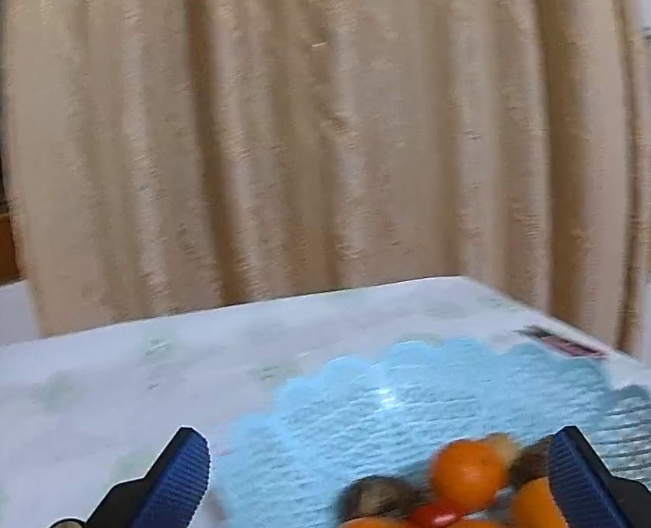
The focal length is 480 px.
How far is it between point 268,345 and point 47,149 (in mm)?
488

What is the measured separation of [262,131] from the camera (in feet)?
2.50

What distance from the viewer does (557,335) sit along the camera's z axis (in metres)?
0.41

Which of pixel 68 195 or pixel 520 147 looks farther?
pixel 520 147

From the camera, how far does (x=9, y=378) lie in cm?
42.6

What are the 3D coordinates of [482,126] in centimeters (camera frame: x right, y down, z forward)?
(26.6, -24.3, 77.9)

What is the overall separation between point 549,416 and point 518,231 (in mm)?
652

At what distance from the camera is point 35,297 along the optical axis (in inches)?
24.55

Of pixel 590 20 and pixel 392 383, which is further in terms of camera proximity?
pixel 590 20

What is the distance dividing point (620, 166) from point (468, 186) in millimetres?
346

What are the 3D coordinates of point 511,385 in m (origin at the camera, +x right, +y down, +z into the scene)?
(0.114, 0.074, 0.273)

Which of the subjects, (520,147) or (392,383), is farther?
(520,147)

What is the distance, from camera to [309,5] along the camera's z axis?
0.66 metres

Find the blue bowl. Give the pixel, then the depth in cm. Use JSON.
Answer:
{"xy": [302, 435], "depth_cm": 25.3}

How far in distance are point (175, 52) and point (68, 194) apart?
0.28m

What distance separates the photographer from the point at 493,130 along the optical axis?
0.80 meters

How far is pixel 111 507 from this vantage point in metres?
0.08

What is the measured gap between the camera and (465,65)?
73.7cm
